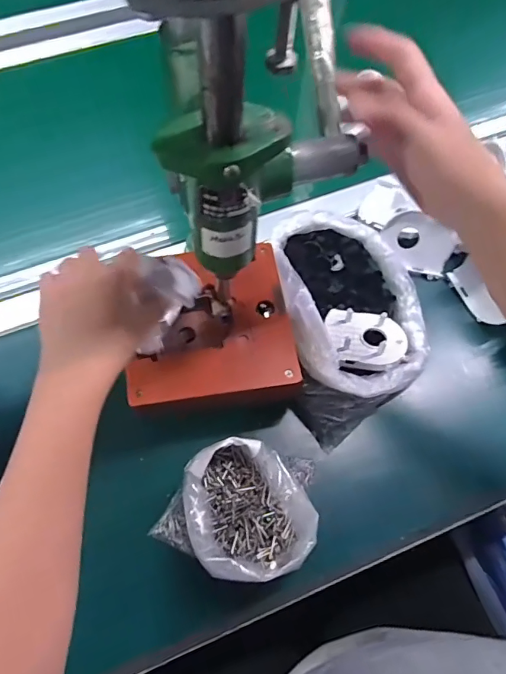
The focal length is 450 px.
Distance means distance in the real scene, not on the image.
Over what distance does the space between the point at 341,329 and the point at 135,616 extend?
12.59 inches

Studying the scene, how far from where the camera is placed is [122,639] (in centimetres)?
34.0

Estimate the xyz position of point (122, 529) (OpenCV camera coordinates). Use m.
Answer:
(-0.115, 0.170, 0.383)

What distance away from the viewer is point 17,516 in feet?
0.858

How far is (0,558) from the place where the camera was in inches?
9.90

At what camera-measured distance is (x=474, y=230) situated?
1.047ft

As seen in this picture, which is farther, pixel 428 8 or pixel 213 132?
pixel 428 8

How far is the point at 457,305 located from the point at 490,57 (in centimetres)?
105.2

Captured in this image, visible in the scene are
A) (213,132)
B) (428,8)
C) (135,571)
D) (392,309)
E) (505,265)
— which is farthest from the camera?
(428,8)

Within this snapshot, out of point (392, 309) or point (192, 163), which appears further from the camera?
point (392, 309)

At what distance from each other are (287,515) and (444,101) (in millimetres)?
316

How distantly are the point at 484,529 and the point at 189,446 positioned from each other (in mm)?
395

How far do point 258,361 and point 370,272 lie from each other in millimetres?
191

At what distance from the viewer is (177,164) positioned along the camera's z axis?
0.809ft

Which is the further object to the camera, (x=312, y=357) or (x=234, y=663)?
(x=234, y=663)

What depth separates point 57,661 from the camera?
253mm

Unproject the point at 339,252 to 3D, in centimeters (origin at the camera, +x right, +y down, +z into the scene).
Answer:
(9.4, -9.1, 51.2)

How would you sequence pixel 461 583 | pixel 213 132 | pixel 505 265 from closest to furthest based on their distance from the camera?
pixel 213 132, pixel 505 265, pixel 461 583

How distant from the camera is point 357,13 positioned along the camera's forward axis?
1.251 meters

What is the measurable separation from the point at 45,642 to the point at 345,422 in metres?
0.292

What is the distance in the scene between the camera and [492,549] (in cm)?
55.9

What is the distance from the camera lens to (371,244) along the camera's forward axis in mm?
495

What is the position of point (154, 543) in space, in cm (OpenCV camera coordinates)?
(-8.9, 18.5, 39.1)
